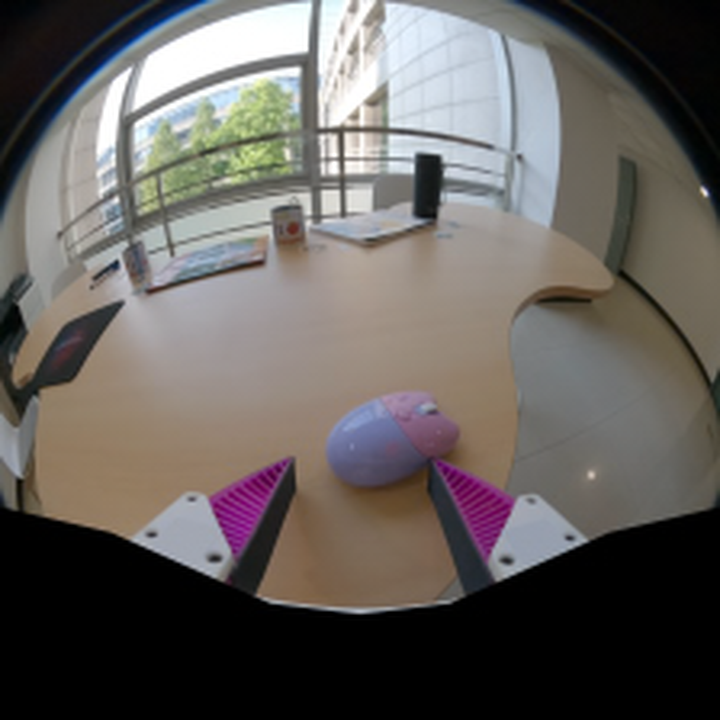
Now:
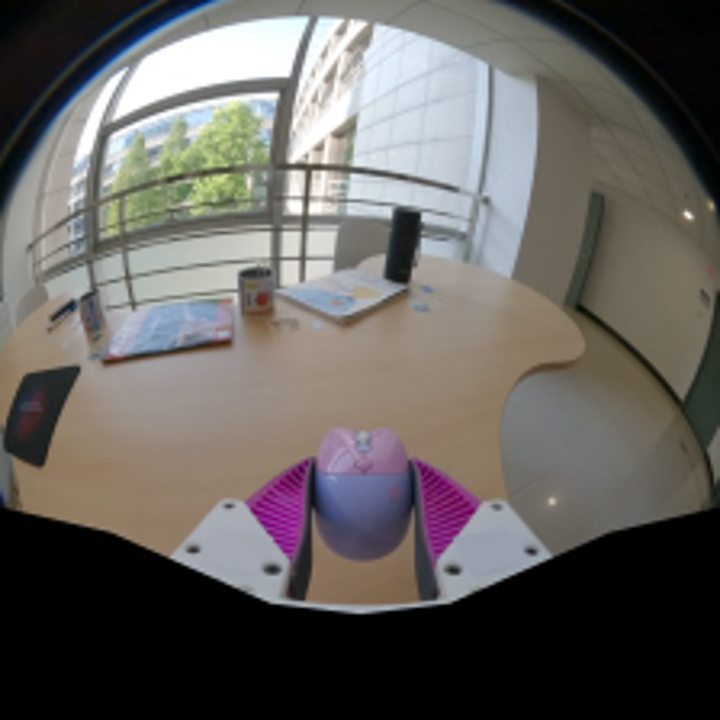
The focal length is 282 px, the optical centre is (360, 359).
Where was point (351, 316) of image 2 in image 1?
[375, 239]
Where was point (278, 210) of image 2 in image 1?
[315, 172]
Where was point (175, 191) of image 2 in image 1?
[210, 168]
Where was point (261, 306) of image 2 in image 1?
[293, 235]
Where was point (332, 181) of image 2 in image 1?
[365, 142]
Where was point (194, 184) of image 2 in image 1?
[230, 159]
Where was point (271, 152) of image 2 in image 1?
[302, 121]
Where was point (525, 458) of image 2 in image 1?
[565, 412]
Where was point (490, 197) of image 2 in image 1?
[522, 154]
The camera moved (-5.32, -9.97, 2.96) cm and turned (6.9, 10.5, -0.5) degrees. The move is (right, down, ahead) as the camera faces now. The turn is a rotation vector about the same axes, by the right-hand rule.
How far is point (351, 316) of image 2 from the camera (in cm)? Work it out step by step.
Same point in image 1: (375, 239)
Lens distortion: too large to triangulate
Estimated depth ~ 55.2 cm
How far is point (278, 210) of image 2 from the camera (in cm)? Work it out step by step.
Same point in image 1: (315, 172)
Lens distortion: too large to triangulate
Estimated depth ~ 157.5 cm
